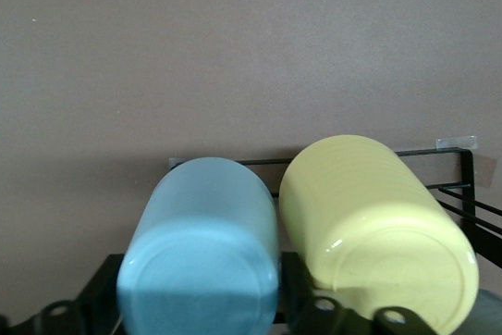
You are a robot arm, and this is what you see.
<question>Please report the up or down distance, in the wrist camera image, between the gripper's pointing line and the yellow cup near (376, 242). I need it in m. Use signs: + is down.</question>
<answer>-0.028</answer>
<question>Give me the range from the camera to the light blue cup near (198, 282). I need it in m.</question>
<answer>0.125</answer>
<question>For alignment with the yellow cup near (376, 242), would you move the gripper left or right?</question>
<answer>right</answer>
